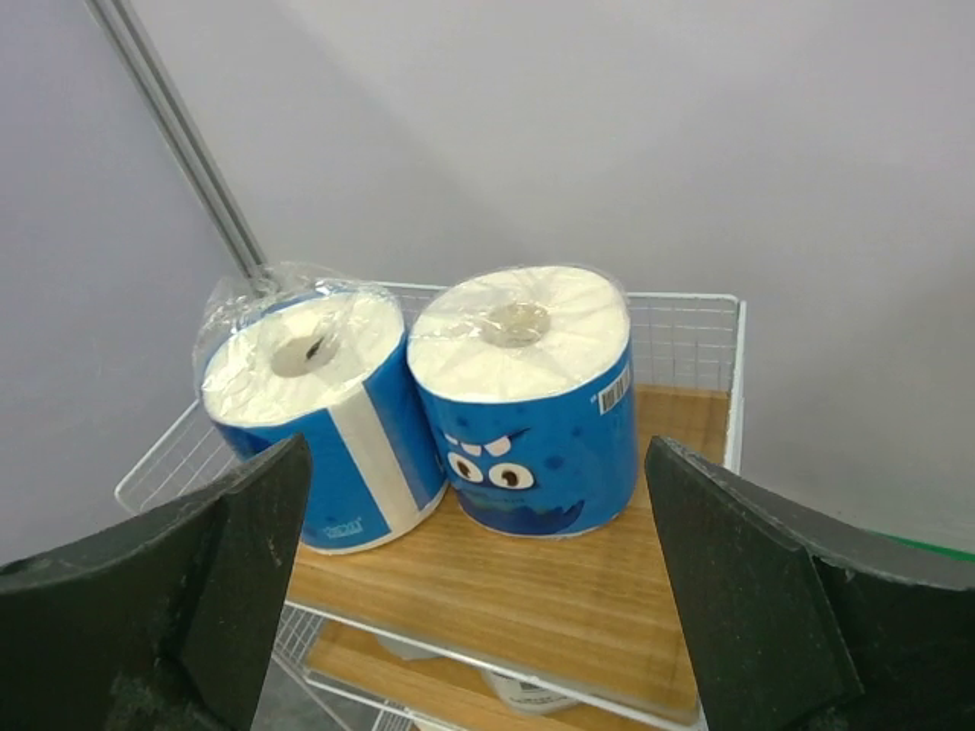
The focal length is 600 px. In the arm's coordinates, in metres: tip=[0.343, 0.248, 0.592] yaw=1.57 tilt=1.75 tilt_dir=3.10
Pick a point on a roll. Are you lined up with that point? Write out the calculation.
Roll: pixel (520, 357)
Where the gripper would land if lowered straight down: (569, 709)
Offset right in the image ≈ 0.005 m (measured parallel to the ground, though from here the point appears left of the landing spot)
Offset up in the image ≈ 0.106 m
Image right, in the arm's axes = (cos(yaw), sin(yaw)) = (cos(1.57), sin(1.57)) = (0.001, 1.000)
Image up, in the arm's axes = (-sin(yaw), cos(yaw)) = (-1.000, 0.001)
Move = offset right · image right + offset up · image up = 0.005 · (0.001, 1.000) + 0.106 · (-1.000, 0.001) = (-0.106, 0.005) m
Goal = tip + move = (0.343, 0.248) + (-0.106, 0.005) = (0.237, 0.253) m
Length of the move = √((-0.106)² + 0.005²) = 0.106 m
Lined up (within 0.02 m)? 0.106 ≥ 0.02, so no
